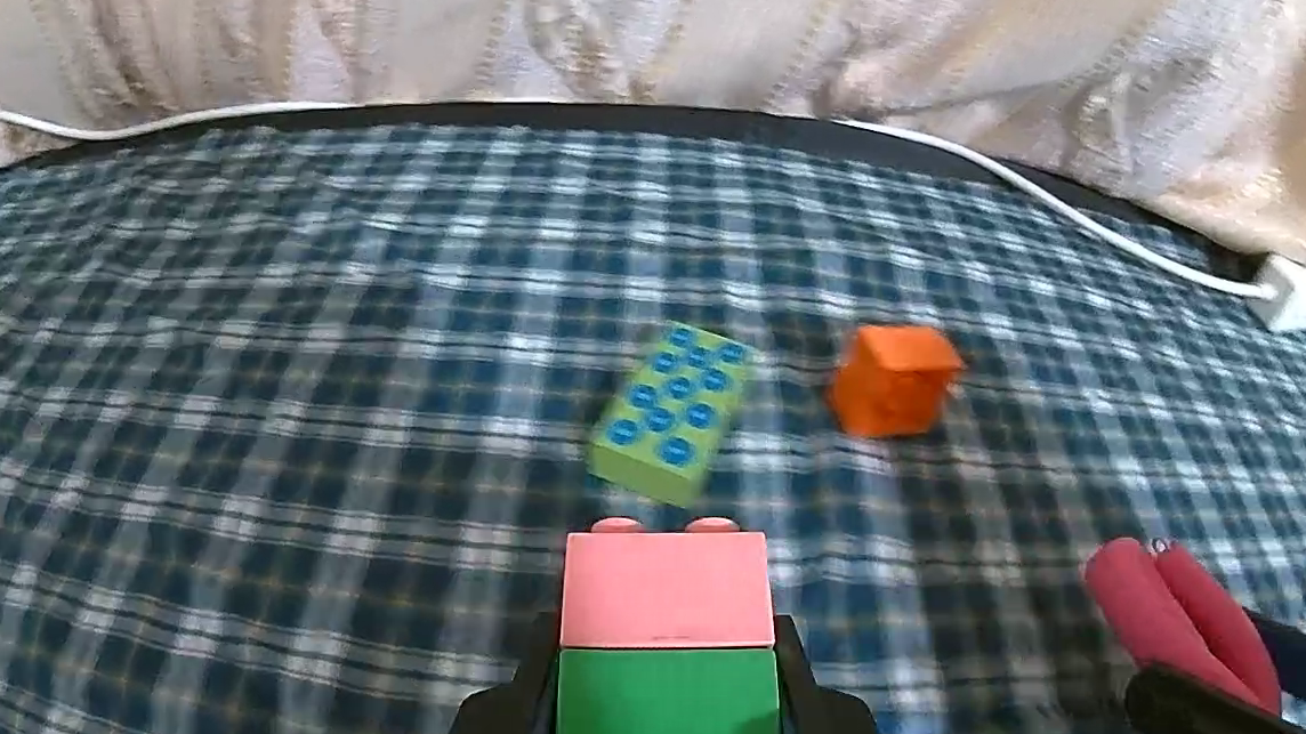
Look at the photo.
Across the image, toward the orange cube at [895, 373], which way does the plaid cloth at [185, 476] need to go? Left or right?
Answer: right
Can you tell me if the pink block at [635, 590] is right or left of the orange cube at [895, 373] in this shot?
Answer: left
When the plaid cloth at [185, 476] is moved to the green block at [647, 724], does it go right or left in the photo?
Answer: right
So to get the orange cube at [895, 373] to the pink block at [635, 590], are we moving it closer to the camera or farther from the camera?
Answer: closer
Which vertical direction in the frame gets the green block at [647, 724] over to the plaid cloth at [185, 476]?
Answer: up
Does the orange cube at [895, 373] need to move down or up in the image so that it reaches the green block at [647, 724]?
Answer: down
As the frame is displayed, does the green block at [647, 724] sit down or up from the pink block at [635, 590]?
Answer: down
